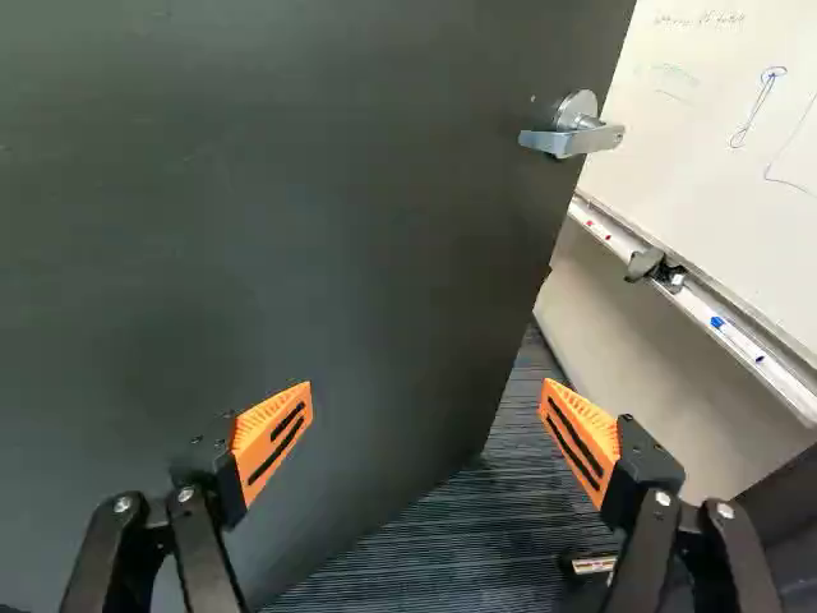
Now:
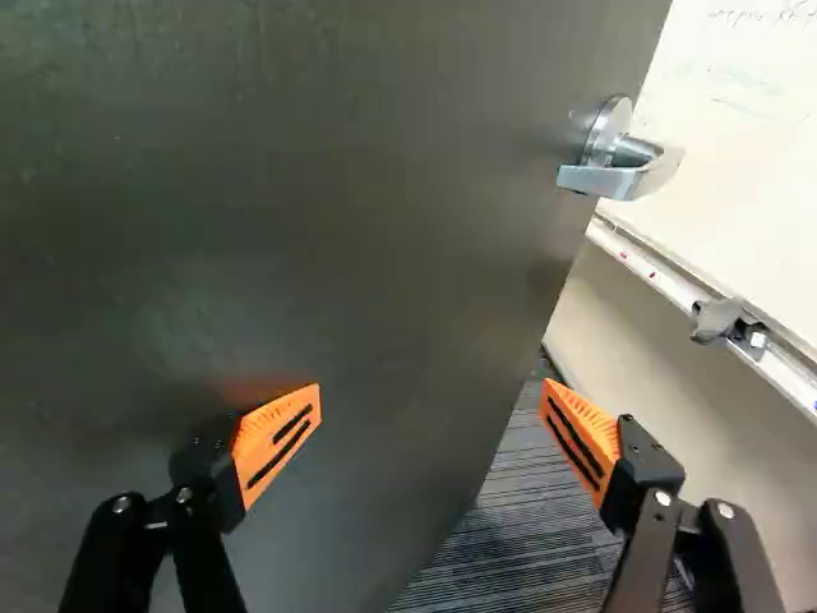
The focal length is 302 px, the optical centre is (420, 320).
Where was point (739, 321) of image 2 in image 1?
[663, 264]
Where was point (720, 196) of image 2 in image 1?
[656, 168]
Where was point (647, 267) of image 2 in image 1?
[605, 231]
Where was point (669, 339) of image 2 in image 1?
[631, 298]
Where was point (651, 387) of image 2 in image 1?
[617, 342]
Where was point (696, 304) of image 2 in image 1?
[633, 254]
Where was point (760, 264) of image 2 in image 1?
[681, 219]
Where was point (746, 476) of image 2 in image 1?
[684, 405]
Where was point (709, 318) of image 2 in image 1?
[638, 262]
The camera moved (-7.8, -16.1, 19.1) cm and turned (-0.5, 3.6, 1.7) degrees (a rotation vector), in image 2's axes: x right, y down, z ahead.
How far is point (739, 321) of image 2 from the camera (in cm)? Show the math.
Match in image 1: (663, 264)
Lens distortion: too large to triangulate
Depth by eye ≈ 57.8 cm
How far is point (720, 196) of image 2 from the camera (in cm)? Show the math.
Match in image 1: (656, 168)
Lens distortion: too large to triangulate
Depth by eye ≈ 62.5 cm
